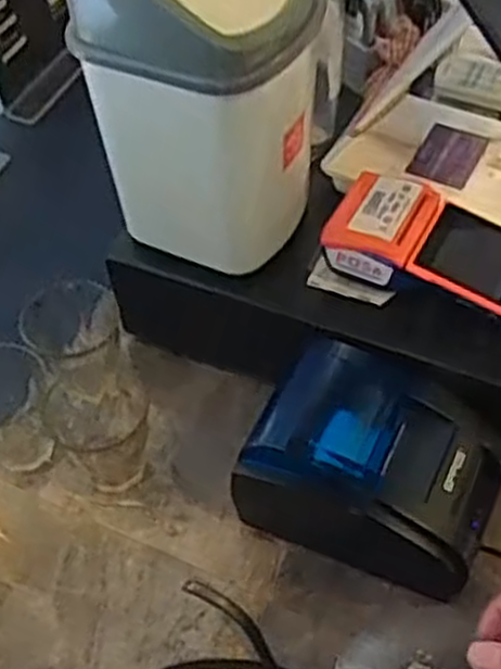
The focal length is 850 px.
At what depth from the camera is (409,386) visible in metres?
0.618

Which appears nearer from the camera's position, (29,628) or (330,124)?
(29,628)

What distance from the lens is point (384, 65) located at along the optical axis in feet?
2.455

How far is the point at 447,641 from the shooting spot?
0.574 metres

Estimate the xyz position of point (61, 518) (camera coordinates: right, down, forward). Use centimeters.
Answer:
(-14.9, 14.5, 66.0)

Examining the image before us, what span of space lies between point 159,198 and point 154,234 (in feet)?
0.117

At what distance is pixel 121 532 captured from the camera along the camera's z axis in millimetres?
651

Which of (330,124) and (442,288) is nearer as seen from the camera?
(442,288)

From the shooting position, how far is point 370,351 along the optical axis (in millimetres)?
623

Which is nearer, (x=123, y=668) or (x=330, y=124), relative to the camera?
(x=123, y=668)

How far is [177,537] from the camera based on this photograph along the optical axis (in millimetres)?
647

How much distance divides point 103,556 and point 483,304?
0.337 metres

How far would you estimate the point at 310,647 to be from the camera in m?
0.582

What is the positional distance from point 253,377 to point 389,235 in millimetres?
183

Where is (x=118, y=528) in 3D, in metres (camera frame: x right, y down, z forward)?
(-0.103, 0.151, 0.653)

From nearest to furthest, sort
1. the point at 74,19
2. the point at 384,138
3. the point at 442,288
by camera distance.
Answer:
the point at 74,19 → the point at 442,288 → the point at 384,138

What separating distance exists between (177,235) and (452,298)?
8.34 inches

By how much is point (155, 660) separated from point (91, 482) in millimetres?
158

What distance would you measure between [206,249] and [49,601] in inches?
11.38

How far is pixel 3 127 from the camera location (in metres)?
0.951

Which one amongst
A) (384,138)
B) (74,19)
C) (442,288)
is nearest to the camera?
(74,19)

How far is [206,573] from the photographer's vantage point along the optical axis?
621 mm

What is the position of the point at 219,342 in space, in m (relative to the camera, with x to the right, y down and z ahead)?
(-0.026, 0.009, 0.728)
